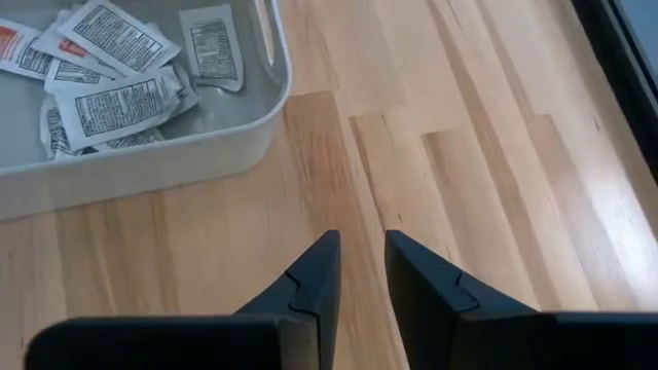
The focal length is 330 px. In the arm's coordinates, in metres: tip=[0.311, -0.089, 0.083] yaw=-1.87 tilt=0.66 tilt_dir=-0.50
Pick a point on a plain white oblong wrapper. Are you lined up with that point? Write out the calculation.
Plain white oblong wrapper: at (87, 108)
Spot straight below the gripper: (327, 261)
Offset right in the image ≈ -0.137 m
Offset up in the image ≈ 0.077 m
Image right, in the arm's axes = (cos(yaw), sin(yaw)) = (cos(-1.87), sin(-1.87)) = (-0.295, -0.956)
Image up, in the arm's axes = (-sin(yaw), cos(yaw)) = (0.956, -0.295)
Move = offset right · image right + offset up · image up = -0.137 · (-0.295, -0.956) + 0.077 · (0.956, -0.295) = (0.114, 0.108) m
New position = tip + move = (0.311, -0.089) + (0.114, 0.108) = (0.425, 0.019) m
Distance to move = √(0.114² + 0.108²) = 0.157 m
Lined up (within 0.02 m)? 0.157 ≥ 0.02, so no
